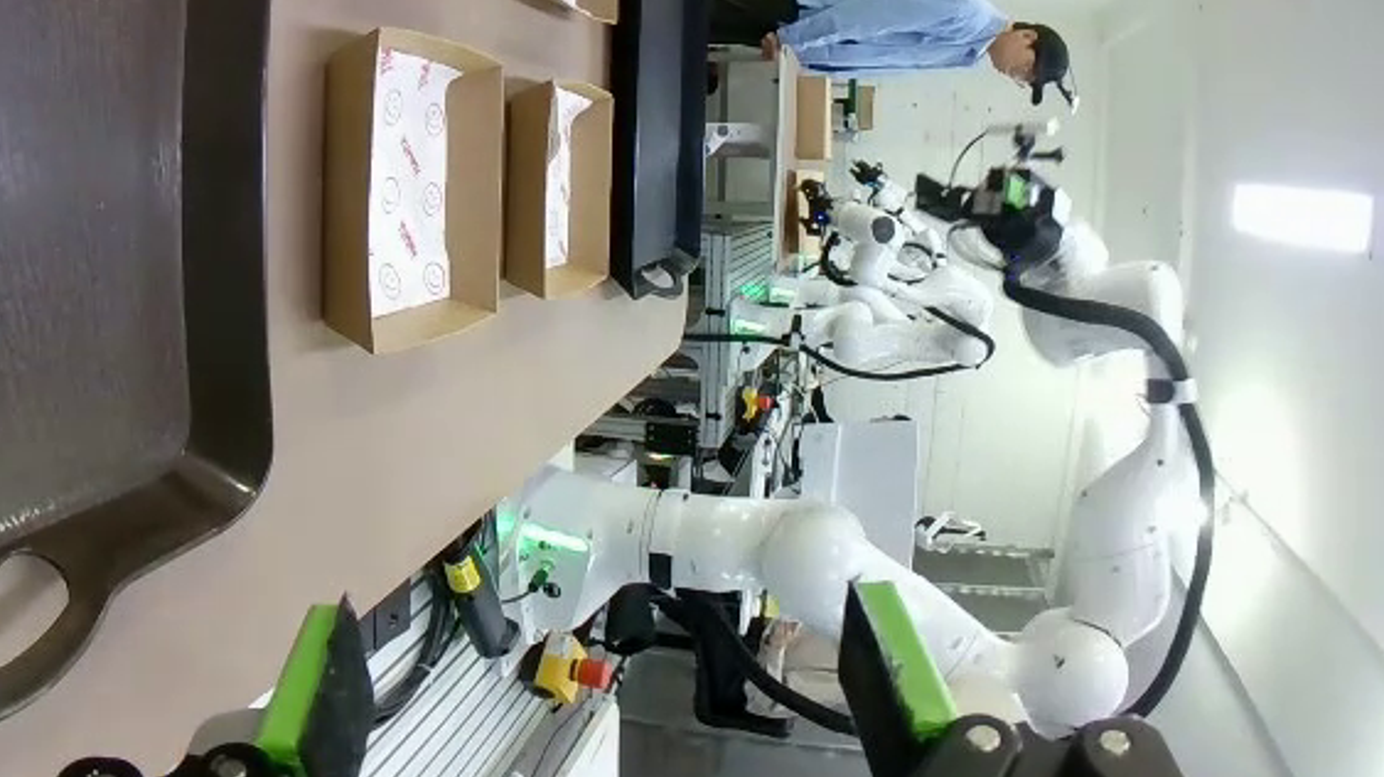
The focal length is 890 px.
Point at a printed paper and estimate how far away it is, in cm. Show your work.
Pixel: (409, 264)
Edge pixels: (406, 307), (417, 57)
Size in pixels = √((417 - 406)² + (307 - 57)²) = 250 px
True size ≈ 13.0 cm
Distance from the camera = focal length · true size / size in pixels = 890 · 13.0 / 250 = 46.3 cm
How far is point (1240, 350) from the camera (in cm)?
295.7
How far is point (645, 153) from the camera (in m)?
0.82
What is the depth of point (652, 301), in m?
0.99
